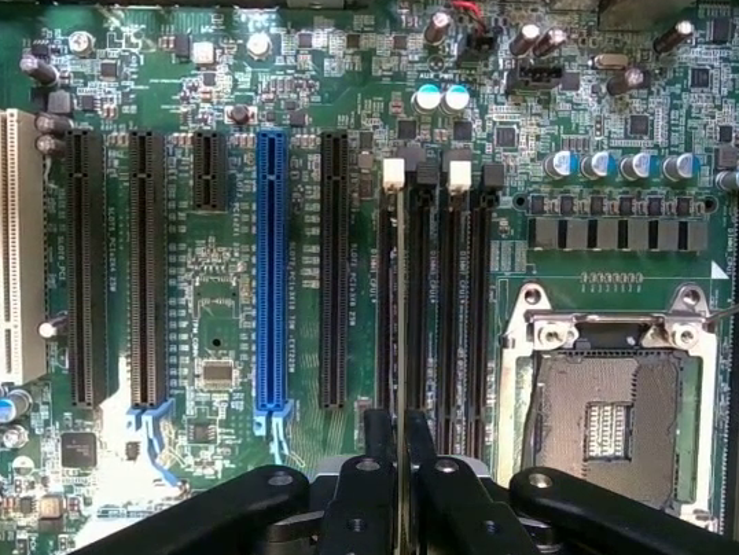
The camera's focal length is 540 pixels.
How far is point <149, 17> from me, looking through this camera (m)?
Roughly 0.172 metres.

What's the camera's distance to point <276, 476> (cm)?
Roughly 10.2 centimetres.

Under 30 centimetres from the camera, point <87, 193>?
Yep.

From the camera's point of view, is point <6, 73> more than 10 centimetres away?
Yep.

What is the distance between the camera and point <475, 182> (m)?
Roughly 0.180 metres.

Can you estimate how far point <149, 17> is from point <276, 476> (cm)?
Roughly 15.2 centimetres.

